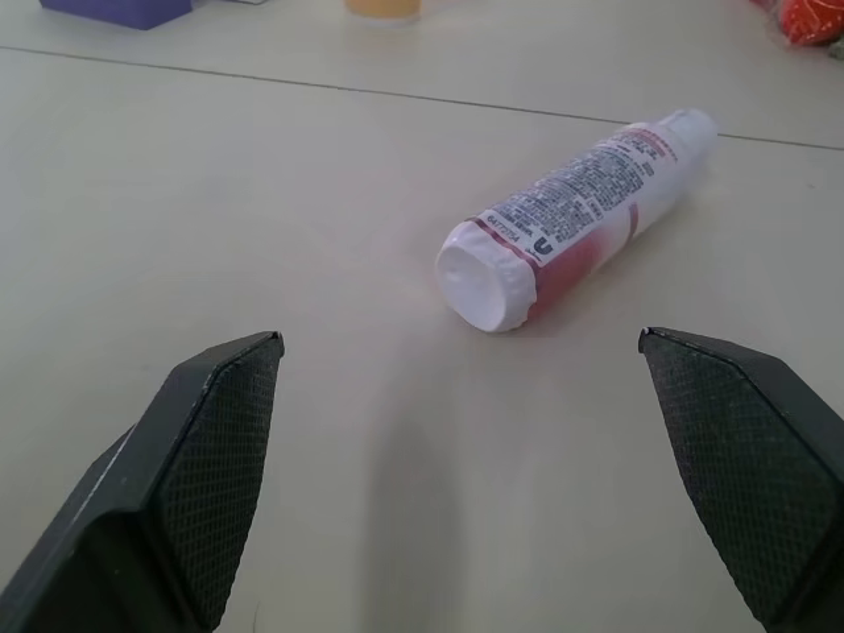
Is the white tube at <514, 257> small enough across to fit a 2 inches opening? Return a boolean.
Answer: true
